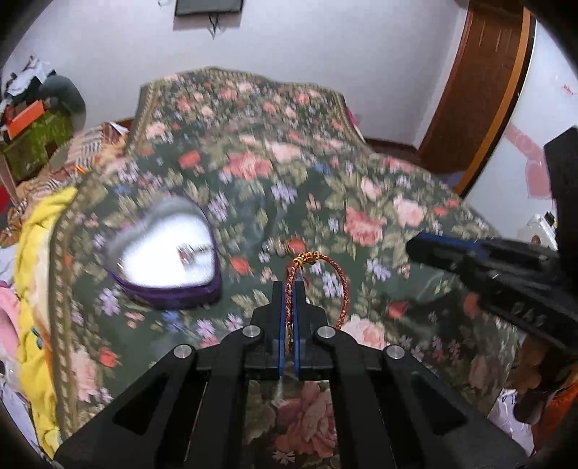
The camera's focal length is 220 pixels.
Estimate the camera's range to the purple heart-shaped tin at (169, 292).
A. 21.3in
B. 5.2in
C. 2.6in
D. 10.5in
B. 5.2in
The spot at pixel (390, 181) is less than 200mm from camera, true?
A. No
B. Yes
A. No
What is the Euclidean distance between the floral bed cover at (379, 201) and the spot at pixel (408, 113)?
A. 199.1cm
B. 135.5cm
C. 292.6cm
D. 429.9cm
A. 199.1cm
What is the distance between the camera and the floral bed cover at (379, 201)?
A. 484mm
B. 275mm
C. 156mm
B. 275mm
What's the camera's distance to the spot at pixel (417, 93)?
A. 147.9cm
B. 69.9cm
A. 147.9cm
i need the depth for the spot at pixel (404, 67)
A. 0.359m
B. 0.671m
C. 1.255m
C. 1.255m
